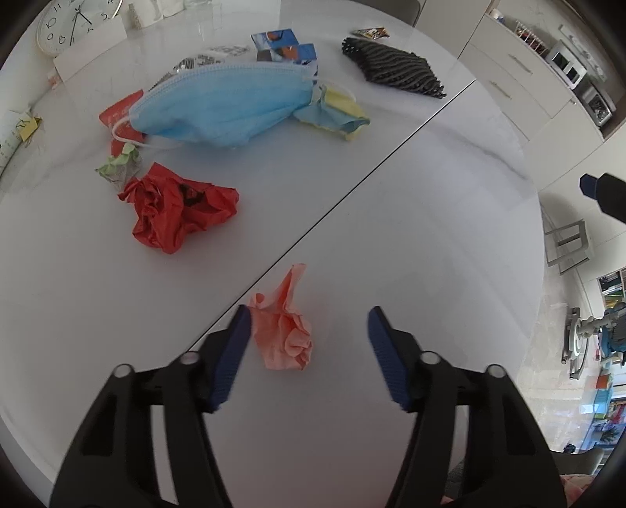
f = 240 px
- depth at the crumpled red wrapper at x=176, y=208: 119 millimeters.
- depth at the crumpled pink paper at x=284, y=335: 122 millimeters.
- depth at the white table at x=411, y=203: 179 millimeters.
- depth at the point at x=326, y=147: 185 millimeters.
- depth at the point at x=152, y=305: 134 millimeters.
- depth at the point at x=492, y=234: 185 millimeters.
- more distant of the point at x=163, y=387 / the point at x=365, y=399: The point at x=365, y=399.
